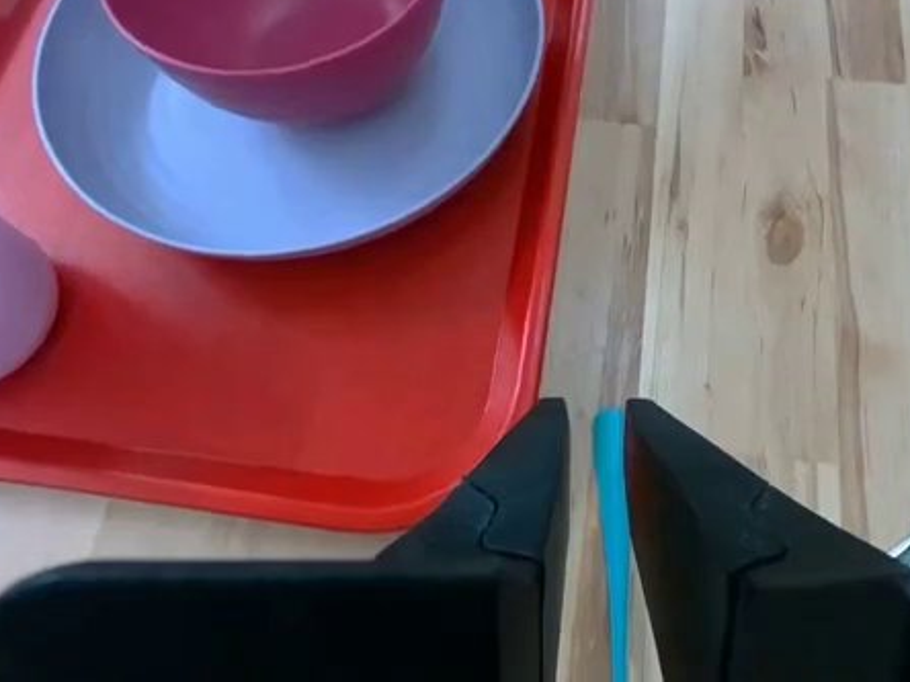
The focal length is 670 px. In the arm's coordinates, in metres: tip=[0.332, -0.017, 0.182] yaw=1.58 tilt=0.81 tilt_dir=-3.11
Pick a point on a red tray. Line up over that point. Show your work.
Red tray: pixel (285, 392)
Going straight down, the gripper lands at: (581, 562)
Gap right in the picture ≈ -0.130 m
Gap up in the picture ≈ 0.072 m
Picture right, in the arm's axes = (cos(yaw), sin(yaw)) = (cos(1.58), sin(1.58)) = (-0.009, 1.000)
Picture up, in the arm's axes = (-sin(yaw), cos(yaw)) = (-1.000, -0.009)
Move = gap right · picture right + gap up · picture up = -0.130 · (-0.009, 1.000) + 0.072 · (-1.000, -0.009) = (-0.071, -0.131) m
Target = tip + move = (0.332, -0.017) + (-0.071, -0.131) = (0.261, -0.148) m
Length of the move = √((-0.071)² + (-0.131)²) = 0.149 m
Lined up already (within 0.02 m)? 0.149 ≥ 0.02, so no
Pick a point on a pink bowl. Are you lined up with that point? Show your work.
Pink bowl: pixel (285, 27)
Going straight down, the gripper lands at: (581, 562)
Gap right in the picture ≈ -0.151 m
Gap up in the picture ≈ 0.264 m
Picture right, in the arm's axes = (cos(yaw), sin(yaw)) = (cos(1.58), sin(1.58)) = (-0.009, 1.000)
Picture up, in the arm's axes = (-sin(yaw), cos(yaw)) = (-1.000, -0.009)
Move = gap right · picture right + gap up · picture up = -0.151 · (-0.009, 1.000) + 0.264 · (-1.000, -0.009) = (-0.263, -0.153) m
Target = tip + move = (0.332, -0.017) + (-0.263, -0.153) = (0.069, -0.170) m
Length of the move = √((-0.263)² + (-0.153)²) = 0.304 m
Lined up (within 0.02 m)? 0.304 ≥ 0.02, so no
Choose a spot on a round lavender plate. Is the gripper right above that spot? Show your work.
Round lavender plate: pixel (232, 187)
Going straight down, the gripper lands at: (581, 562)
Gap right in the picture ≈ -0.169 m
Gap up in the picture ≈ 0.176 m
Picture right, in the arm's axes = (cos(yaw), sin(yaw)) = (cos(1.58), sin(1.58)) = (-0.009, 1.000)
Picture up, in the arm's axes = (-sin(yaw), cos(yaw)) = (-1.000, -0.009)
Move = gap right · picture right + gap up · picture up = -0.169 · (-0.009, 1.000) + 0.176 · (-1.000, -0.009) = (-0.174, -0.171) m
Target = tip + move = (0.332, -0.017) + (-0.174, -0.171) = (0.158, -0.188) m
Length of the move = √((-0.174)² + (-0.171)²) = 0.244 m
Lined up (within 0.02 m)? 0.244 ≥ 0.02, so no
